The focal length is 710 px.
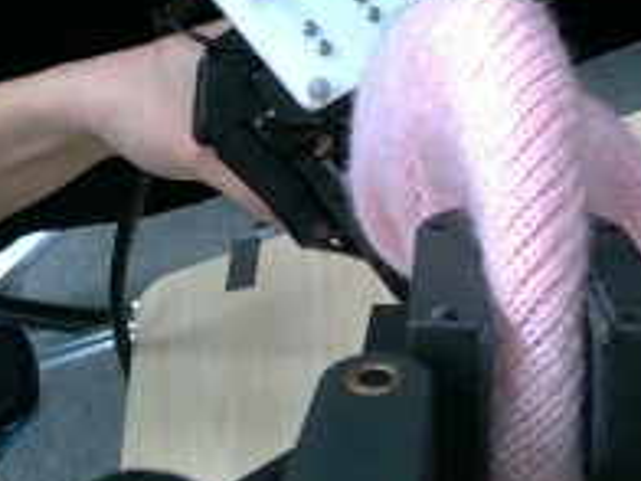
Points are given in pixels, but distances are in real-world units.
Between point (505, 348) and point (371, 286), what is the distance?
15.58 inches

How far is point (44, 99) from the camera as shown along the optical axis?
13.38 inches

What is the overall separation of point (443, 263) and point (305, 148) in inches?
7.36

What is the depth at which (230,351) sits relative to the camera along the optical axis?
48.9cm

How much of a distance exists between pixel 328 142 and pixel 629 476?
0.711 ft

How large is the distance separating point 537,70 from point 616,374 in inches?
1.56

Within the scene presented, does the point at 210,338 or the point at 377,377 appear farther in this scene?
the point at 210,338

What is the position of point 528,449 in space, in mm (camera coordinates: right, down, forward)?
(24, 24, 80)

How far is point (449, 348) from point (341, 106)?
169mm

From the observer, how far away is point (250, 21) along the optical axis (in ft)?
0.68

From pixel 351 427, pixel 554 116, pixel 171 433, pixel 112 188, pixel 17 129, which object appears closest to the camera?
pixel 351 427

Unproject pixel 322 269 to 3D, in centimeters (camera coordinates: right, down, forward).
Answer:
(0.3, 2.0, 50.1)

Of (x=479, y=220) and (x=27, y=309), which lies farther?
(x=27, y=309)

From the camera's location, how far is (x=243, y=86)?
25.8 cm

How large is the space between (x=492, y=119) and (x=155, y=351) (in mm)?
455

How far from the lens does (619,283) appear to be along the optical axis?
8.0 cm

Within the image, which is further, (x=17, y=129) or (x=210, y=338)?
(x=210, y=338)

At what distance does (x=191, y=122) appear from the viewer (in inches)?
11.76

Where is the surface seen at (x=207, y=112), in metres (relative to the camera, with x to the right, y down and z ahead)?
(-0.038, -0.045, 0.259)

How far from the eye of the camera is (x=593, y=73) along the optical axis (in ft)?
4.56

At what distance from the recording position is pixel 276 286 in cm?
50.9

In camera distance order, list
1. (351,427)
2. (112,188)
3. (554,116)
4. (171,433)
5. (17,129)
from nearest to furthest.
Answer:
(351,427) → (554,116) → (17,129) → (171,433) → (112,188)

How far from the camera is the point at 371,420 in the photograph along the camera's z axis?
64 mm
